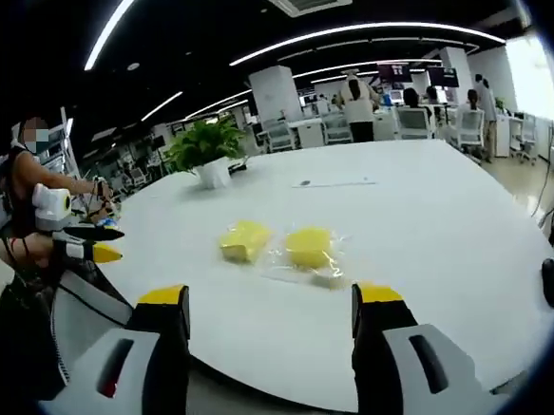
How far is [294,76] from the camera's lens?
5383mm

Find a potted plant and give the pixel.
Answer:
(207, 151)

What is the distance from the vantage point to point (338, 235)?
392mm

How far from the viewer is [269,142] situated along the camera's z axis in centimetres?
360.8

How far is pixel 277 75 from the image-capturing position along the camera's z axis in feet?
15.73

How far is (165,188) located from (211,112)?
5.08 metres

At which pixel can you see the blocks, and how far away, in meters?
(244, 240), 0.390 meters

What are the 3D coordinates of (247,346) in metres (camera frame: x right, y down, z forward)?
(-0.037, 0.186, 0.219)

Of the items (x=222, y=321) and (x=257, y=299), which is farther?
(x=257, y=299)

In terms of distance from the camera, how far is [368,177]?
608 mm

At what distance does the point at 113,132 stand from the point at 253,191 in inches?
245.94

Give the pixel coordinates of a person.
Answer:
(23, 194)

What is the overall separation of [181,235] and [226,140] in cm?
48.4

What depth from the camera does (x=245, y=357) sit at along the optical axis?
0.665 feet

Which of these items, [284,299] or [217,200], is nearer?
[284,299]

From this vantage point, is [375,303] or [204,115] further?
[204,115]

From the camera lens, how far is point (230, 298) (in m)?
0.31

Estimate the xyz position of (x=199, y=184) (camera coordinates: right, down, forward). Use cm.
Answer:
(-44.8, -13.0, 109.1)

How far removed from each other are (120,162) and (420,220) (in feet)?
21.35

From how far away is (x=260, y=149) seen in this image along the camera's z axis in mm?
5031
